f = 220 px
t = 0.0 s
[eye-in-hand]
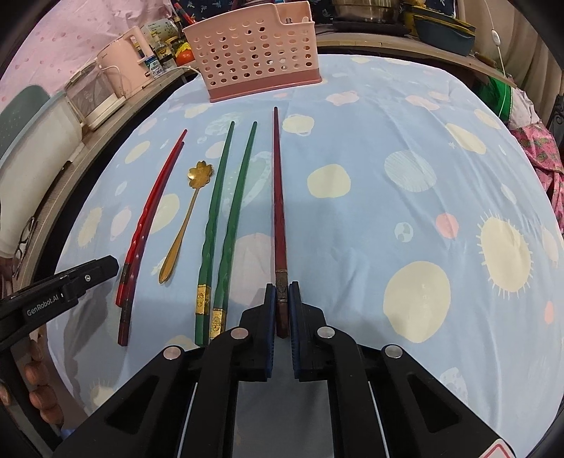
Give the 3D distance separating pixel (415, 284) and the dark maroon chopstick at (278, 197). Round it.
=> about 11 cm
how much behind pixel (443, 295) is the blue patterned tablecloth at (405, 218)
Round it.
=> about 3 cm
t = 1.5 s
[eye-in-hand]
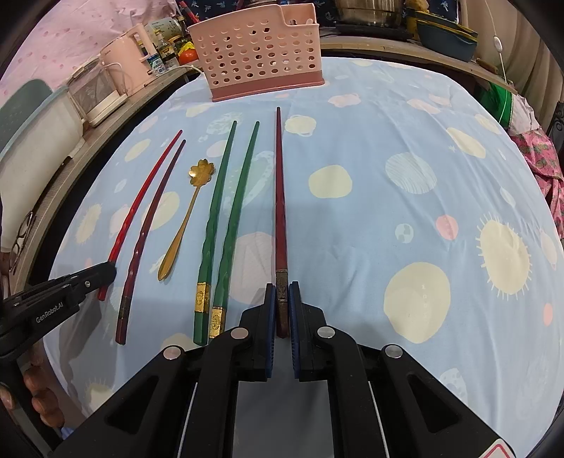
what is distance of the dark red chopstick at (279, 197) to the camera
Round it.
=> about 16 cm
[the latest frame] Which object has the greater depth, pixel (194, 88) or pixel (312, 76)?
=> pixel (194, 88)
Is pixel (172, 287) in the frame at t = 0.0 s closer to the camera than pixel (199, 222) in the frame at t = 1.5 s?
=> yes
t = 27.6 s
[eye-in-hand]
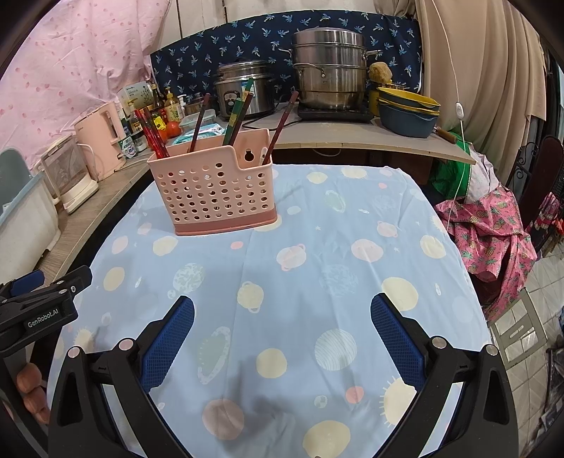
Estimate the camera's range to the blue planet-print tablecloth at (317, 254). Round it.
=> about 31 cm
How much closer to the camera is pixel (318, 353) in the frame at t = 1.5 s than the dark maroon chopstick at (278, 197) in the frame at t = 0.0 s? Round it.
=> 9 cm
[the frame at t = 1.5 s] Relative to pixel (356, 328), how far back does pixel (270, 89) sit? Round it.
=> about 17 cm
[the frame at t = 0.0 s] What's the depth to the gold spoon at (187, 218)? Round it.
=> about 17 cm
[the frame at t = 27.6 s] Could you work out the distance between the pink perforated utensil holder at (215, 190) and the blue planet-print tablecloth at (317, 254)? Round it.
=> about 17 cm
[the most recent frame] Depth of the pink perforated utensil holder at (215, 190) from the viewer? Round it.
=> about 31 cm
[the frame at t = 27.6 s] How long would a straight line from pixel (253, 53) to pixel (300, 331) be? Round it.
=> about 117 cm
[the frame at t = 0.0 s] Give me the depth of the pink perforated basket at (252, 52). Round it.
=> about 23 cm
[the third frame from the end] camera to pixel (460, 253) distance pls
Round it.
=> about 11 cm
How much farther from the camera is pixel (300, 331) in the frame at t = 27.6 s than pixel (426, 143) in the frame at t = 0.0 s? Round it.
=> 7 cm
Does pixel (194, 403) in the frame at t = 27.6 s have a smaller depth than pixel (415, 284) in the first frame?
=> no
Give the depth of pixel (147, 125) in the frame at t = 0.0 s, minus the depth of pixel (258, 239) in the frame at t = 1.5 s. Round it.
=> 17 cm
